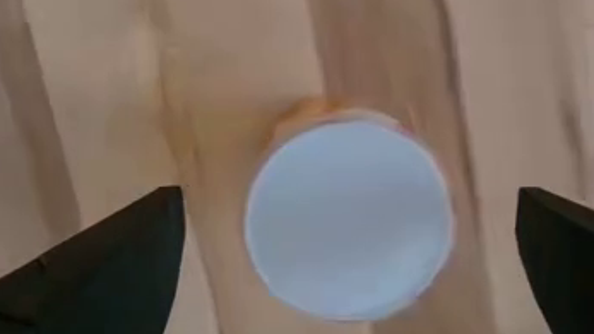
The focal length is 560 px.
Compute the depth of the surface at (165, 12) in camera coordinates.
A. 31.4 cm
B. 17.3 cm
B.
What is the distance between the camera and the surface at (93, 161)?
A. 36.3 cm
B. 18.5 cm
B.
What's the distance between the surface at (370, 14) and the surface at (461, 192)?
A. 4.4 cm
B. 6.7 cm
B.
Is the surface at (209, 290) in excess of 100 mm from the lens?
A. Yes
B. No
A.
